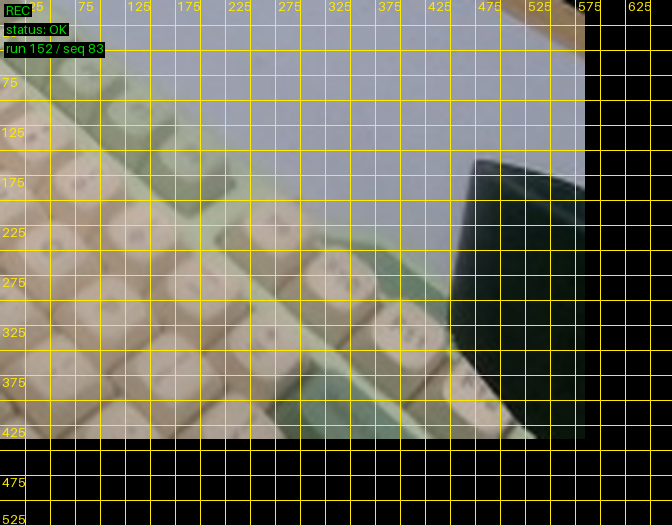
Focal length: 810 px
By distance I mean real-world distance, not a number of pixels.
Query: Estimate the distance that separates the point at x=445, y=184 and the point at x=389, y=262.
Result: Approximately 96 mm
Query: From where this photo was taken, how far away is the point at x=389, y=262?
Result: Approximately 212 mm
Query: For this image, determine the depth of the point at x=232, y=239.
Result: Approximately 197 mm
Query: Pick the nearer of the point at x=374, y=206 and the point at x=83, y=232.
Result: The point at x=83, y=232
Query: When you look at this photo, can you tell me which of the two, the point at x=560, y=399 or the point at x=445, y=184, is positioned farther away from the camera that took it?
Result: The point at x=445, y=184
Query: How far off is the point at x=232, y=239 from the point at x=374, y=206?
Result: Approximately 92 mm
